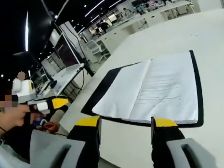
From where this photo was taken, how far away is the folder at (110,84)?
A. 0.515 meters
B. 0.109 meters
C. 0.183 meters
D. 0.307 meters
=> A
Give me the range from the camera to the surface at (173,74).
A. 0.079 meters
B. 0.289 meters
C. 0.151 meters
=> B
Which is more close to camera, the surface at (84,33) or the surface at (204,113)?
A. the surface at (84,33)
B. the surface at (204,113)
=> B
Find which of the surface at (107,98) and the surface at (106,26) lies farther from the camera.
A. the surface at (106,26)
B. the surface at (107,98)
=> A
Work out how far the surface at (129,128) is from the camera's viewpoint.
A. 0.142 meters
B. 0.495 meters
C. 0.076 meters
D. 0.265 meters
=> D
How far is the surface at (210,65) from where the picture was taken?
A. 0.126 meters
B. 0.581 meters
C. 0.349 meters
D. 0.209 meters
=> D
